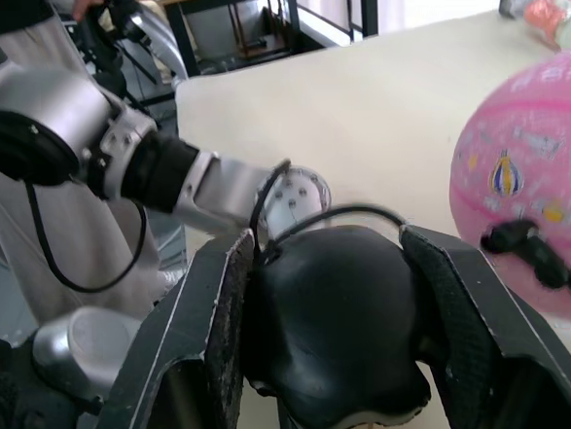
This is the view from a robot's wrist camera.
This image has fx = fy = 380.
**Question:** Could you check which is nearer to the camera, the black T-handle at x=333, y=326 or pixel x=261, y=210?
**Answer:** black T-handle at x=333, y=326

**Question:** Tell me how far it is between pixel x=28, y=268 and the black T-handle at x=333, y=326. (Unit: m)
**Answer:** 0.885

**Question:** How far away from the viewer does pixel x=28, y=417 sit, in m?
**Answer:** 0.320

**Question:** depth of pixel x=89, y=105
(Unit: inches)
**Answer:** 10.5

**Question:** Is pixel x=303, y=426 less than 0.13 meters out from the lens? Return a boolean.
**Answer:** True

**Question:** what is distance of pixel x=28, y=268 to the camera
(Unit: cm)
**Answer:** 77.1

